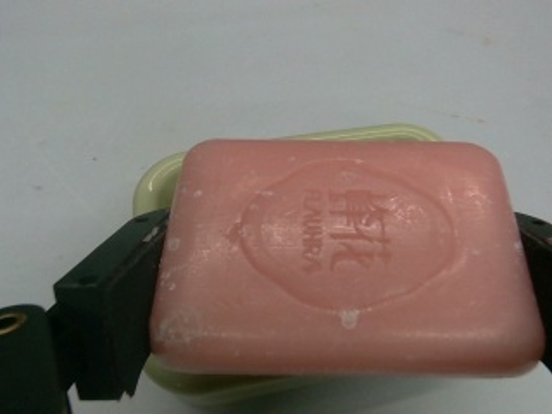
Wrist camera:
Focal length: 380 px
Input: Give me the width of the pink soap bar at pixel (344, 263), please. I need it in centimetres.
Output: 4.8
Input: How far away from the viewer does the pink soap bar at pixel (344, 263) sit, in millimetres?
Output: 73
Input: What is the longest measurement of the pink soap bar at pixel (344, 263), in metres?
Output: 0.073
